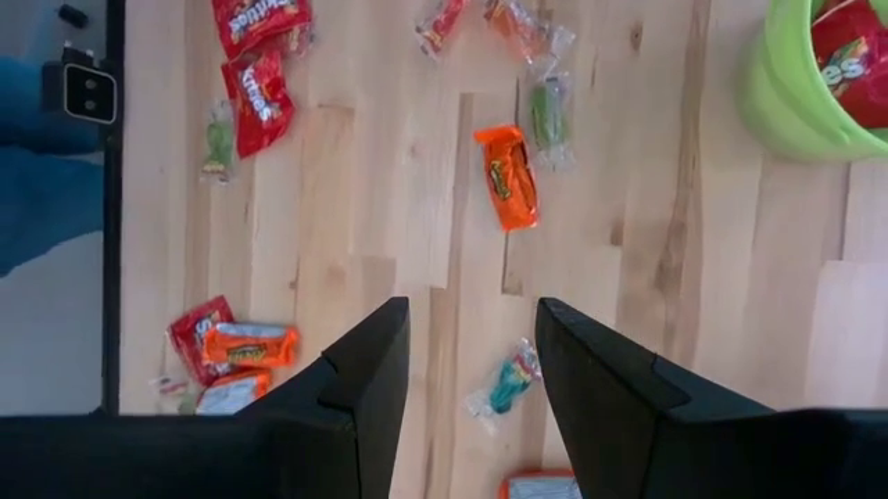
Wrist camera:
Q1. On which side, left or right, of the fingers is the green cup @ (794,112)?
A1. Right, judging by the image.

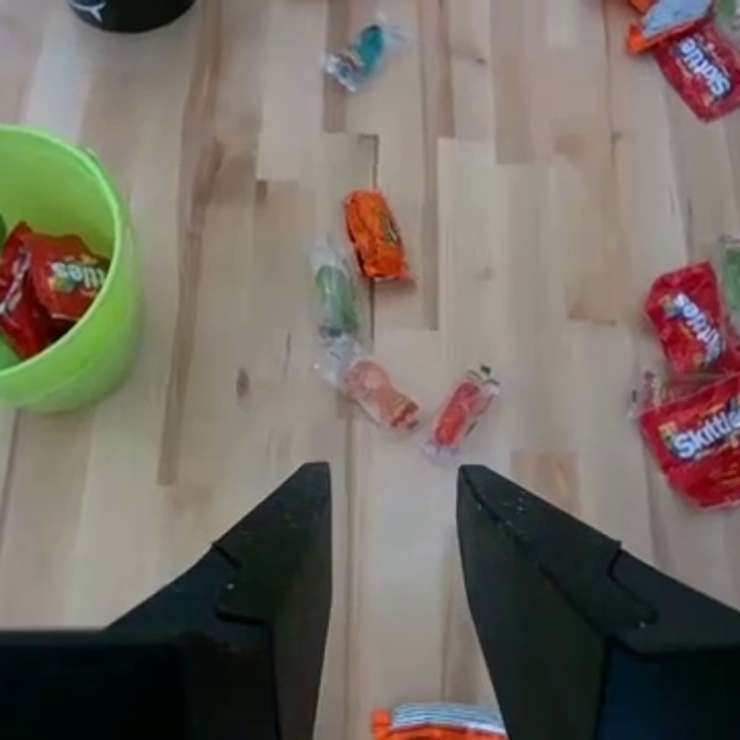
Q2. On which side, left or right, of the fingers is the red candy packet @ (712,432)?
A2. Right, judging by the image.

